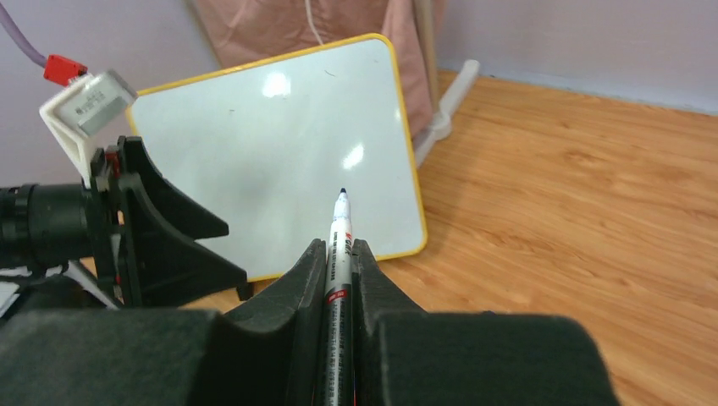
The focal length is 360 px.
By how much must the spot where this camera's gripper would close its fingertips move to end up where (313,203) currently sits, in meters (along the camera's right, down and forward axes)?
(-0.048, -0.016, 0.324)

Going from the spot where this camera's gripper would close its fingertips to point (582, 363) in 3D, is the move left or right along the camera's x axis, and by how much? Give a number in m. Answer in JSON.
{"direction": "right", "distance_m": 0.026}

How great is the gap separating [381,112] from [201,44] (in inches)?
24.02

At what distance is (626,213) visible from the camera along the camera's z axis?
1.563ft

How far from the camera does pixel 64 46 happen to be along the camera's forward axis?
2.080ft

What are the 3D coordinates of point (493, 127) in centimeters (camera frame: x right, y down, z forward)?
(23.8, -12.8, 62.7)

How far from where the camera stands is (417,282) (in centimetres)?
48.2

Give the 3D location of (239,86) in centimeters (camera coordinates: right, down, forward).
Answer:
(-14.2, -14.0, 44.4)

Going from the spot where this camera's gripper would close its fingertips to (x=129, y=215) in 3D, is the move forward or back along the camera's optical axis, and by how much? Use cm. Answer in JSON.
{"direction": "forward", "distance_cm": 7.2}

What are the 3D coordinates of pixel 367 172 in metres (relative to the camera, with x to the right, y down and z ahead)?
(0.015, -0.035, 0.458)

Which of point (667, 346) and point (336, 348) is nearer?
point (336, 348)

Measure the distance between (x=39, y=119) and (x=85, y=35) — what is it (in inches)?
6.81

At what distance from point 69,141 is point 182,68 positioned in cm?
68.5

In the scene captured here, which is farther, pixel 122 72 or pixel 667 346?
pixel 122 72

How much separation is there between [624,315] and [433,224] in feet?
0.81

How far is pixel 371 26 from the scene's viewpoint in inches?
22.87

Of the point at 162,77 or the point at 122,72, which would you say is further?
the point at 162,77

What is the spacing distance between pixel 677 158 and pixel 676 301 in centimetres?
22.7

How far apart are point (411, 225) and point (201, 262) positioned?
27.9 centimetres

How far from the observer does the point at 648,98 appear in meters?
0.60

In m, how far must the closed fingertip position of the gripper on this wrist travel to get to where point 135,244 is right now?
0.16

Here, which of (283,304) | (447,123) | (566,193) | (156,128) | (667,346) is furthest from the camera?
(447,123)

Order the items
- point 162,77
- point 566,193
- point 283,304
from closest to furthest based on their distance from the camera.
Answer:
point 283,304
point 566,193
point 162,77

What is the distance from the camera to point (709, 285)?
40.3cm

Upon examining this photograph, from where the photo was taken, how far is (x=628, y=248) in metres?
0.45

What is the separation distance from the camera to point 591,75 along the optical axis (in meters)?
0.62

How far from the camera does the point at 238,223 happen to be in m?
0.49
